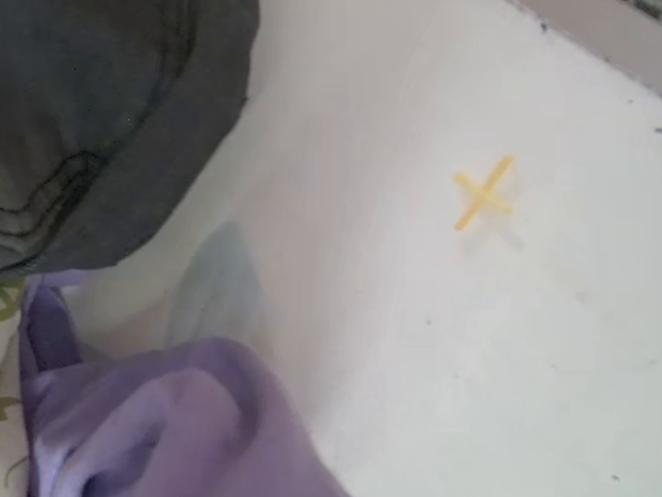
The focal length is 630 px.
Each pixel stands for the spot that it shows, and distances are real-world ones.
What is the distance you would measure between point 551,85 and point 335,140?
0.06m

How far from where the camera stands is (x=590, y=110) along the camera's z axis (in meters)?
0.22

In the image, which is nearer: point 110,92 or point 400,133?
point 110,92

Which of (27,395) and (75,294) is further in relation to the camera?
(75,294)

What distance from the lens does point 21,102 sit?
0.499ft

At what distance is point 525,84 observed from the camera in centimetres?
22.5

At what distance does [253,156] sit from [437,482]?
0.380 feet

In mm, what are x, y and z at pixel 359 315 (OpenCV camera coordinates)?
(8, 21, 222)

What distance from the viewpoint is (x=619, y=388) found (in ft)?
0.70

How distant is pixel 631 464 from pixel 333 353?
0.08 meters

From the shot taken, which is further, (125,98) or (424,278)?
(424,278)

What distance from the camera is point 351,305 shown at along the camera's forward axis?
22.2 cm

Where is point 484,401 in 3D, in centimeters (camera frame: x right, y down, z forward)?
(4.2, 4.4, 21.5)

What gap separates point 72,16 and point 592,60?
0.15 metres

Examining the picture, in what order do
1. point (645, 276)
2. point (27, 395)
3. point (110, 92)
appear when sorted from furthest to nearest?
point (645, 276) > point (27, 395) > point (110, 92)

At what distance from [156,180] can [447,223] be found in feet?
0.31

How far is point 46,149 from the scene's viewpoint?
157 mm

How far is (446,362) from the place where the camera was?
21.7 centimetres

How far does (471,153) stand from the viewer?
8.83 inches

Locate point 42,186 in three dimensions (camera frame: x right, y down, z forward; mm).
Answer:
(-76, -17, 157)

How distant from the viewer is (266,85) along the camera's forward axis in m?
0.23

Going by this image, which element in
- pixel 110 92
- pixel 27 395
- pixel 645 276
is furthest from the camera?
pixel 645 276

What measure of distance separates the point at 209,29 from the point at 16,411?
0.405ft
